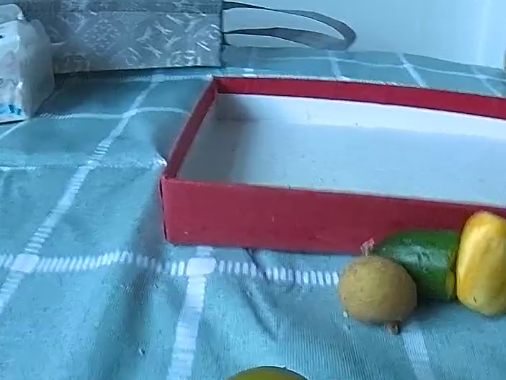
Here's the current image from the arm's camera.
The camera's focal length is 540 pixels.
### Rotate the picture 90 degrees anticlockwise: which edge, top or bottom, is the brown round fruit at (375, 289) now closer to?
top

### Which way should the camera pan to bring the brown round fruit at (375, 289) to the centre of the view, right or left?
right

